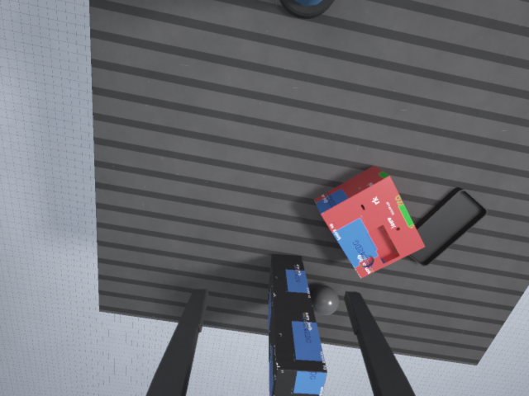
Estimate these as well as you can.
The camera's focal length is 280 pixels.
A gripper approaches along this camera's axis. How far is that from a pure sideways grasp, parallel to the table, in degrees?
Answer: about 69°
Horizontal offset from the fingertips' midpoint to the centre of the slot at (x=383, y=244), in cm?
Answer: about 24.2 centimetres
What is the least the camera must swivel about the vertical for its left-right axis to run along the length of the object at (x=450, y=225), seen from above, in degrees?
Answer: about 53°
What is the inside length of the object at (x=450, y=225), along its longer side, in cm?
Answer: about 15.0 centimetres
